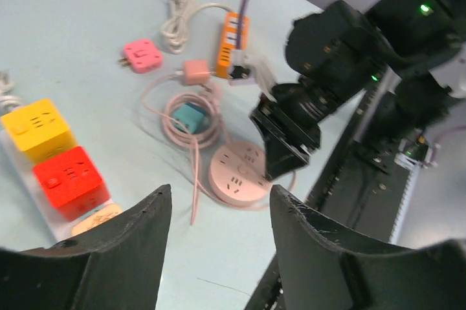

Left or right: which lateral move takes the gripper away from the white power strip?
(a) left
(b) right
b
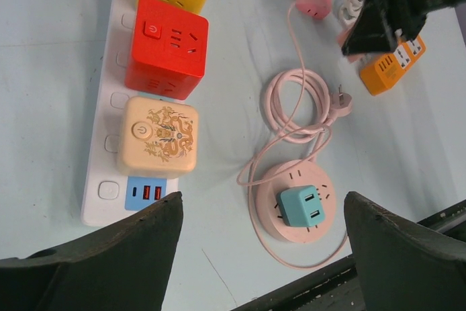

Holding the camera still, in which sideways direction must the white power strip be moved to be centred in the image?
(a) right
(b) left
a
